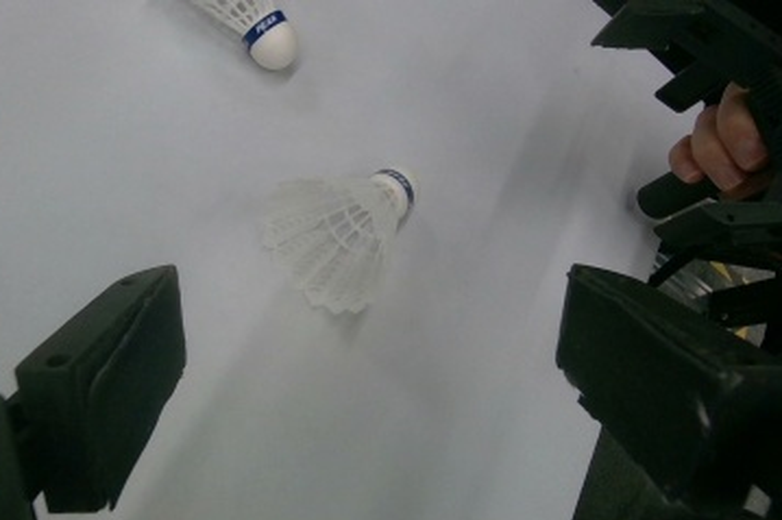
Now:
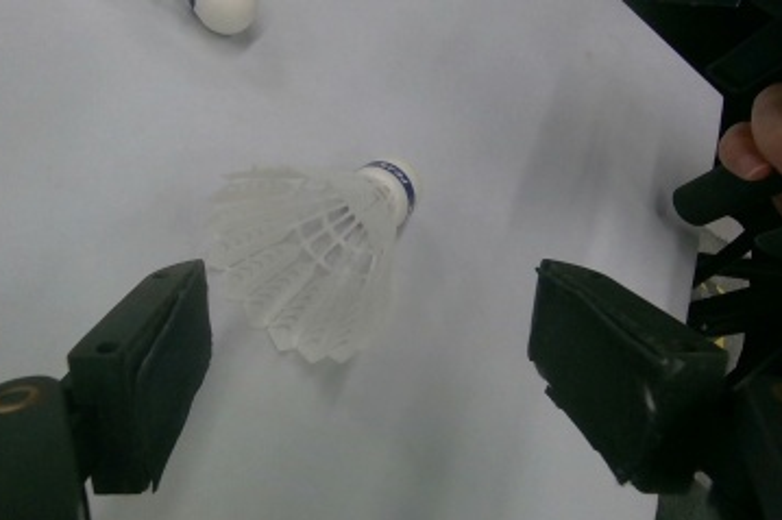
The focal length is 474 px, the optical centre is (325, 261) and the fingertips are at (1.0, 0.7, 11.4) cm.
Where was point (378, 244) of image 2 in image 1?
[382, 233]
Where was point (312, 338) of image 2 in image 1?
[335, 297]
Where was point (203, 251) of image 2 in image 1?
[258, 235]
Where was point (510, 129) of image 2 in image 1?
[500, 138]
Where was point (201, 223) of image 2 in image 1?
[257, 215]
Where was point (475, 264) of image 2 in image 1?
[464, 248]
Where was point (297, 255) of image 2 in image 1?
[325, 238]
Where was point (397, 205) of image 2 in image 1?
[399, 203]
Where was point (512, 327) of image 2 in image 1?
[493, 297]
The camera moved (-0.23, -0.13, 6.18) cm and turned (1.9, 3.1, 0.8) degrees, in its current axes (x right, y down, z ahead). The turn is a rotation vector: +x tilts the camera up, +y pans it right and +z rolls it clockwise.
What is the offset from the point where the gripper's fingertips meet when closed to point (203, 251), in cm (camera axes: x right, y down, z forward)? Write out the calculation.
Match in image 1: (258, 235)
Lens distortion: small
Corrected for the turn = (258, 235) rotated by (-1.9, -3.1, -0.8) degrees = (231, 252)
Disparity in x = 231 - 203 = 28 px
Pixels from centre = 231 - 325 = -94 px
Depth = (focal length × move right - pixels from centre × move ahead) / disparity = (474 × (-0.23) - (-94) × 6.18) / 28 = (-109.02 - (-580.92)) / 28 = 471.9 / 28 = 16.9 cm
Right of the camera = (x - centre x) × depth / focal length = (203 - 325) × 16.9 / 474 = -4.3 cm
Down from the camera = (y - centre y) × depth / focal length = (251 - 261) × 16.9 / 474 = -0.4 cm
From the fingertips = (right, down, depth) - fingertips = (-4.3, -0.4, 16.9) - (1.0, 0.7, 11.4) = (-5.3, -1.1, 5.5) cm
Would closing now pinch that exact spot? no
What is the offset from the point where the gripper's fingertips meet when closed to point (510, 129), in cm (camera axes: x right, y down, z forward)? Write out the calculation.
Match in image 1: (500, 138)
Lens distortion: small
Corrected for the turn = (500, 138) rotated by (-1.9, -3.1, -0.8) degrees = (469, 155)
Disparity in x = 469 - 510 = -41 px
Pixels from centre = 469 - 325 = 144 px
Depth = (focal length × move right - pixels from centre × move ahead) / disparity = (474 × (-0.23) - 144 × 6.18) / (-41) = (-109.02 - 889.92) / (-41) = -998.94 / (-41) = 24.4 cm
Right of the camera = (x - centre x) × depth / focal length = (510 - 325) × 24.4 / 474 = 9.5 cm
Down from the camera = (y - centre y) × depth / focal length = (129 - 261) × 24.4 / 474 = -6.8 cm
From the fingertips = (right, down, depth) - fingertips = (9.5, -6.8, 24.4) - (1.0, 0.7, 11.4) = (8.5, -7.5, 13.0) cm
Would closing now pinch that exact spot? no
